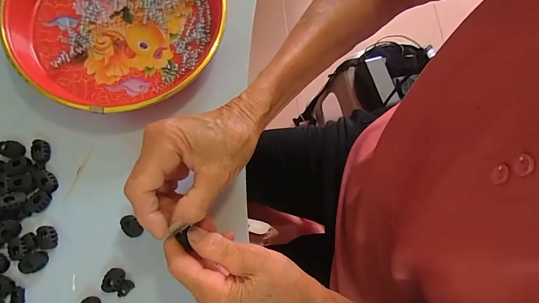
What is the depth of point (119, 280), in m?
0.268
